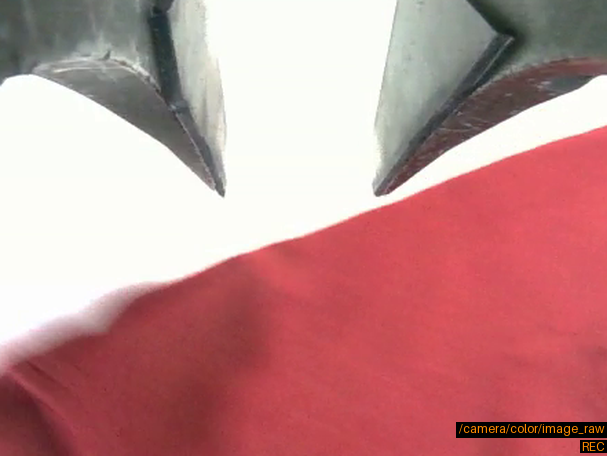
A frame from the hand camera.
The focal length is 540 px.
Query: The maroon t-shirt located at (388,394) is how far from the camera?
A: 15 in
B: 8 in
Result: B
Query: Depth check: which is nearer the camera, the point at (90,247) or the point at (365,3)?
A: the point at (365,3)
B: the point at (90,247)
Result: B
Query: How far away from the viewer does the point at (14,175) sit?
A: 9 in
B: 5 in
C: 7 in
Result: C
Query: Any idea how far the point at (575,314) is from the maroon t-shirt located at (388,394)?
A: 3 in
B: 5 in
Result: B
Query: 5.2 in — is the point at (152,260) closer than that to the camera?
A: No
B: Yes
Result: A
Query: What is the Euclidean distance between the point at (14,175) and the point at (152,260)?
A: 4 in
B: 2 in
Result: B
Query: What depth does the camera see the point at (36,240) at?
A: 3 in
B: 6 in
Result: B
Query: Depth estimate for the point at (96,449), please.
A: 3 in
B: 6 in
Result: B
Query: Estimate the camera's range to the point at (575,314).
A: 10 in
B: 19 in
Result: A
